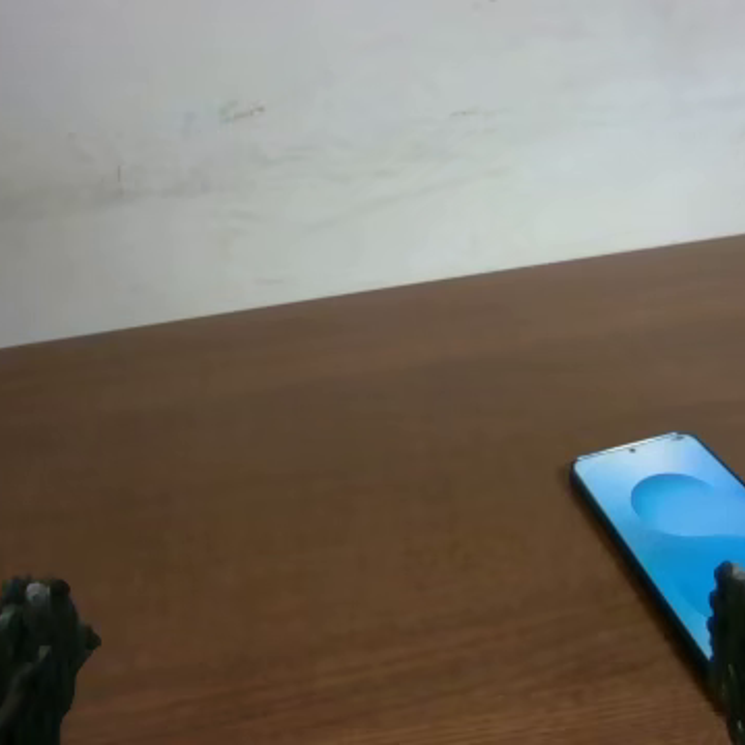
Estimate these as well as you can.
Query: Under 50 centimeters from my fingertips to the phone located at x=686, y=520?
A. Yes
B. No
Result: A
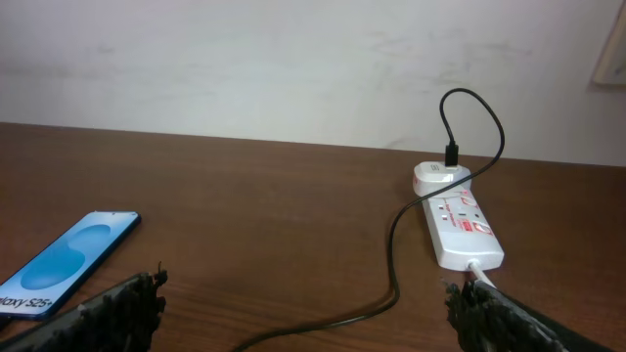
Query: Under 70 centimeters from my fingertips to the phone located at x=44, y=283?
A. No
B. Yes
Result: B
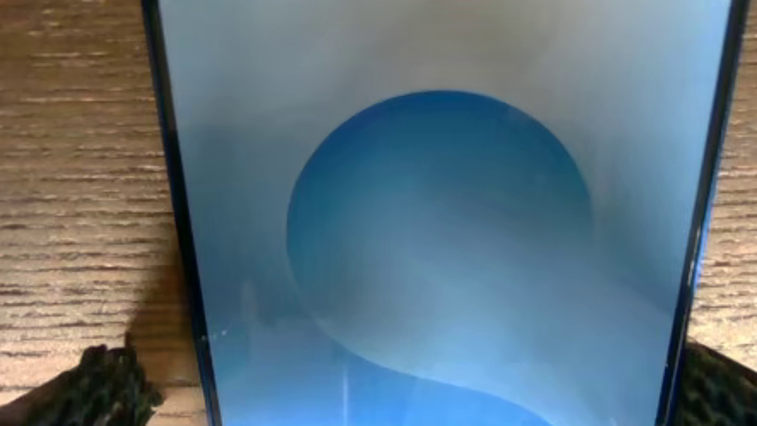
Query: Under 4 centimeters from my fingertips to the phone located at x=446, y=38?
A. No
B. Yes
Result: A
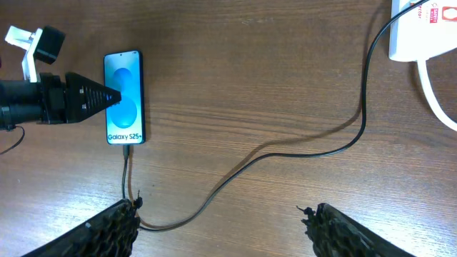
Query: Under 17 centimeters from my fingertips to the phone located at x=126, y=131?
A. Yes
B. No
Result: B
